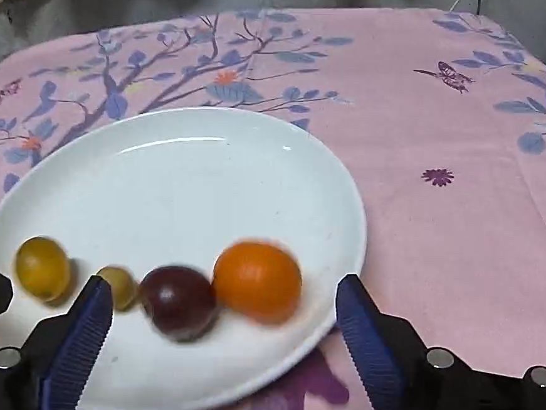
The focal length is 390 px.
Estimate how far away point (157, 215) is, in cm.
27.2
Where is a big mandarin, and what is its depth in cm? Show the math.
Position in the image: (256, 279)
Edge pixels: (217, 260), (299, 298)
Size in the image = √((299 − 217)² + (298 − 260)²) = 90 px
Real size ≈ 4.5 cm
Distance = focal length × real size / size in the image = 390 × 4.5 / 90 = 19.5 cm
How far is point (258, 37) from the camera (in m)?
0.501
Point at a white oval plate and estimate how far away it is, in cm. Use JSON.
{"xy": [158, 188], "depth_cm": 29.2}
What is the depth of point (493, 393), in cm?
6.3
